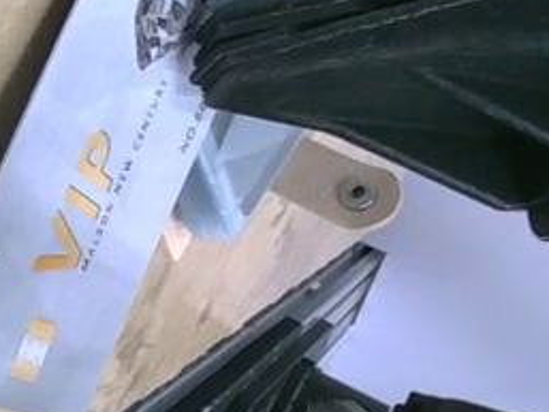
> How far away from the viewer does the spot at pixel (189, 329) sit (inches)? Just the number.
12.7
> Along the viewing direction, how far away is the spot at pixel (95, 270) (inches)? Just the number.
6.7
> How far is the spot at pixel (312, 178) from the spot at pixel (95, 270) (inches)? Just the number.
4.5
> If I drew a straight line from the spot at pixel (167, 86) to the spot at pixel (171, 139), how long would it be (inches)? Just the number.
0.4
